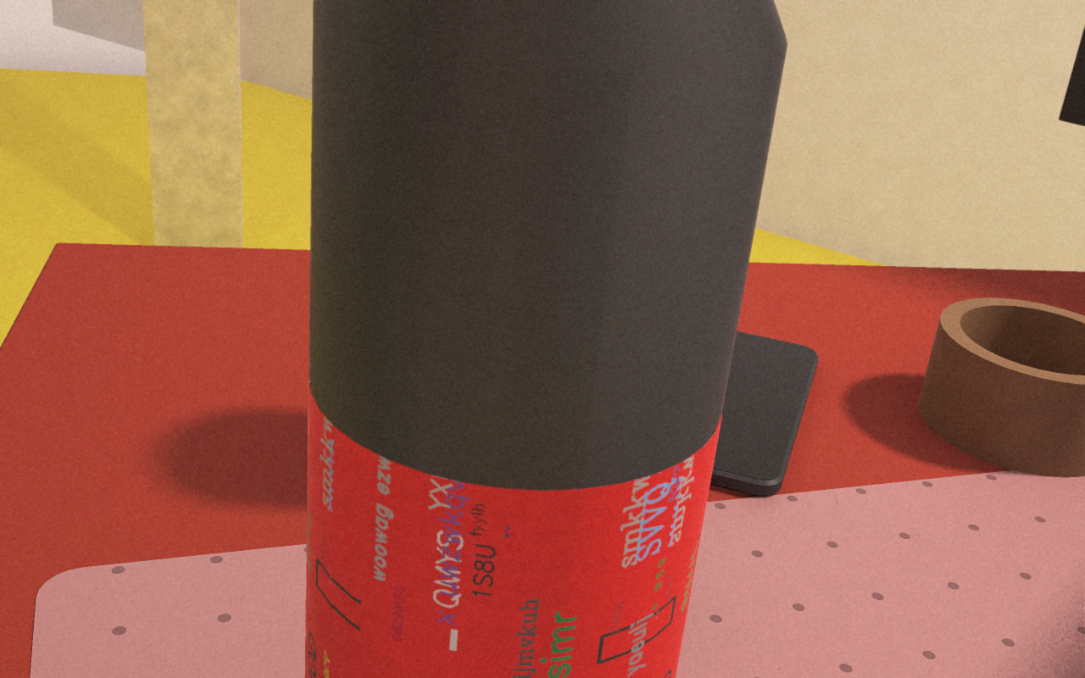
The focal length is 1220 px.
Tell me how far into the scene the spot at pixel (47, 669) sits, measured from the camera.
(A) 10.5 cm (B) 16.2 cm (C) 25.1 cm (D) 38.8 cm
(D)

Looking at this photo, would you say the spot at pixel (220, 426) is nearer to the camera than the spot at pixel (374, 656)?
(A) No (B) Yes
(A)

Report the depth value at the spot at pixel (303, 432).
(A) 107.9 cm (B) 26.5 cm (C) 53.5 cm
(C)

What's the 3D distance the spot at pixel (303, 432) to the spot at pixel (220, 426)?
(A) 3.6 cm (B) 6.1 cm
(A)

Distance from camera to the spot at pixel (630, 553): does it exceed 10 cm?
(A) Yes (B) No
(A)

